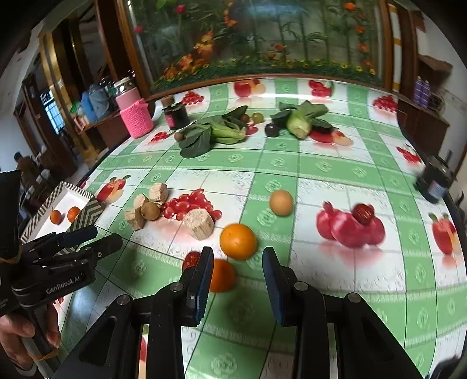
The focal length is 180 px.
If the robot collected items in top-down order as shown in the photo, which of the dark jar or the tan round fruit located at (281, 201) would be collected earlier?
Answer: the dark jar
If this image were projected onto a thin screen and watched from in front of the screen, would the tan round fruit located at (281, 201) appear to the right or left of the dark jar?
Answer: right
If the photo were rotated 180 degrees, which side of the tan round fruit located at (281, 201) would the dark jar be on, right or left?
Answer: right
Suppose the picture is drawn on a screen starting at its top row. Which shows up first, the dark jar or the round orange fruit located at (239, 244)?
Answer: the dark jar
